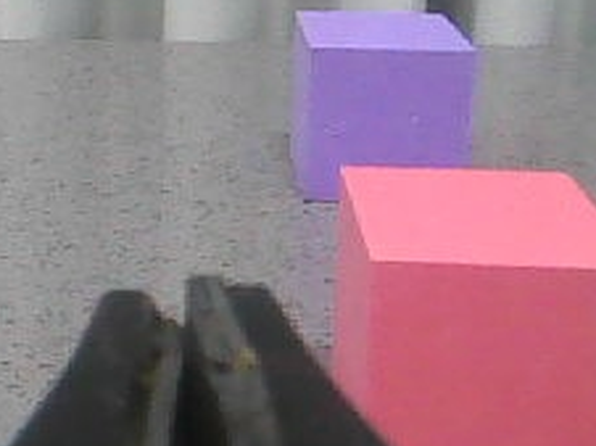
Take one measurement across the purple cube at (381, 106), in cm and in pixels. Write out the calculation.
Physical size ≈ 6.5 cm
Endpoints: (294, 106), (473, 106)
Size in pixels = 473 − 294 = 179 px
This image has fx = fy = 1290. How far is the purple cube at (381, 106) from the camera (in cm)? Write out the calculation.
Depth = focal length × physical size ÷ size in pixels = 1290 × 6.5 ÷ 179 = 46.8 cm
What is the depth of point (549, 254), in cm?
28.6
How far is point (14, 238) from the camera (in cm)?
44.1
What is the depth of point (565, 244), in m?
0.291
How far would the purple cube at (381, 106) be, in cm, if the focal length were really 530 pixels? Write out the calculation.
Depth = focal length × physical size ÷ size in pixels = 530 × 6.5 ÷ 179 = 19.2 cm
